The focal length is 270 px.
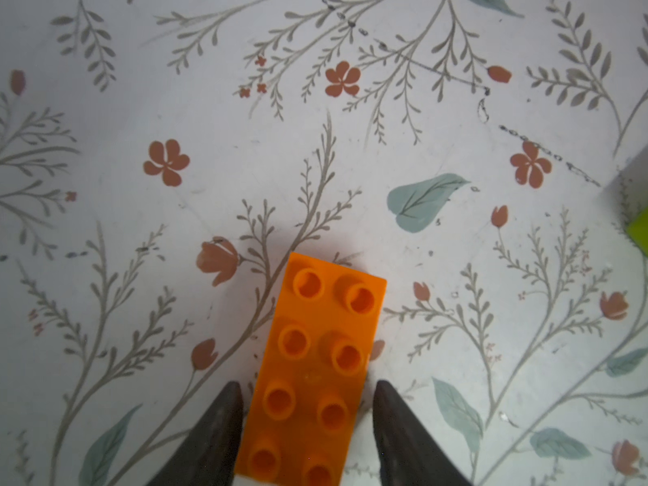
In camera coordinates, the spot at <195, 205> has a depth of ten centimetres.
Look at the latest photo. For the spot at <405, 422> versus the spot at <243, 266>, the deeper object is the spot at <243, 266>.
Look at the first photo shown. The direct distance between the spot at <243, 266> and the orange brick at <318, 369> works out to four centimetres.
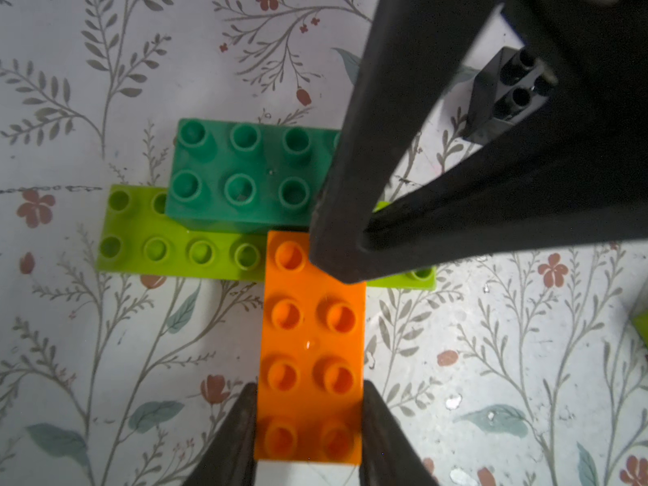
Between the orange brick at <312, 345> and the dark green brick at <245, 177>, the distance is five centimetres.
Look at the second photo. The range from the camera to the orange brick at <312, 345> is nine centimetres.
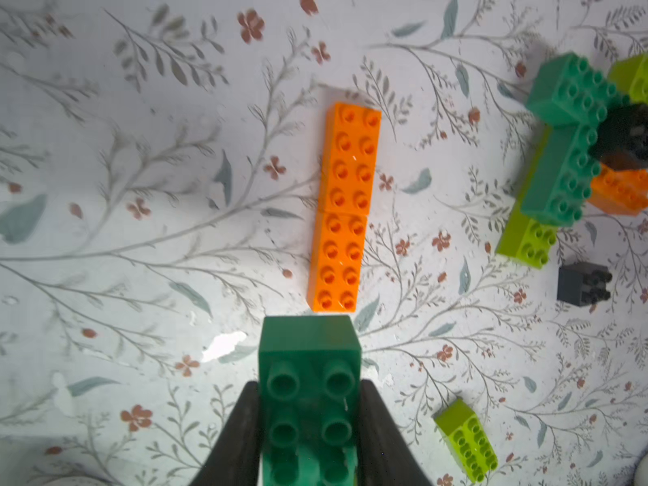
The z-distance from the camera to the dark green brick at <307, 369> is eight centimetres.
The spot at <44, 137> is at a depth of fourteen centimetres.
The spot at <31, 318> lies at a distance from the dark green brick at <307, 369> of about eighteen centimetres.
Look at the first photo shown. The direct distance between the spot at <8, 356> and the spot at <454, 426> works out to sixteen centimetres.
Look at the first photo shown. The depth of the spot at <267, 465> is eight centimetres.
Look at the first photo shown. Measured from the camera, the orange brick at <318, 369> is eight centimetres away.
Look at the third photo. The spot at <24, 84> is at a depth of fourteen centimetres.
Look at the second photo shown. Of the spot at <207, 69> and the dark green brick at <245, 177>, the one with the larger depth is the spot at <207, 69>.
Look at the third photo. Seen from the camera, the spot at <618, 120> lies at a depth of nineteen centimetres.
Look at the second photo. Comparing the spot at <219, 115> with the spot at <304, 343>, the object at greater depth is the spot at <219, 115>.
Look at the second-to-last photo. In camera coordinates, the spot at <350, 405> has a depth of eight centimetres.
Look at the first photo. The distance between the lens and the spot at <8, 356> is nine centimetres.
